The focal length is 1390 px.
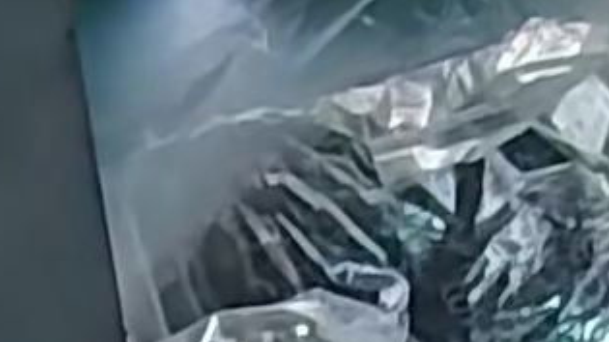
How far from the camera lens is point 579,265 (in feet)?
1.605

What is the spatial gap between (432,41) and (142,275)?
129 millimetres

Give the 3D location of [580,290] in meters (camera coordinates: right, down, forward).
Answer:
(0.097, 0.042, 0.482)

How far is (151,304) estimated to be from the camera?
0.482m

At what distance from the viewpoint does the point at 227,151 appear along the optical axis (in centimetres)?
45.4

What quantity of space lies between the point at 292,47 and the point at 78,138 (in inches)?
3.44

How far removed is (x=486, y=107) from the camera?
17.41 inches

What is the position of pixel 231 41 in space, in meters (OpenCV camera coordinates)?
(-0.024, -0.043, 0.459)

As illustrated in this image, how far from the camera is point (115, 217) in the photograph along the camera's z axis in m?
0.461

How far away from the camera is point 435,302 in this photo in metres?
0.478

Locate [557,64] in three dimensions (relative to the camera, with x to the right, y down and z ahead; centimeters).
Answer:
(8.0, -3.4, 43.5)

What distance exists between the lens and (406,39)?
485 mm

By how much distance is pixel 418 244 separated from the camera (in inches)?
19.28

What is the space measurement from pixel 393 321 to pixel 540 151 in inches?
3.76

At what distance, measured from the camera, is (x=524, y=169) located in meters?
0.513
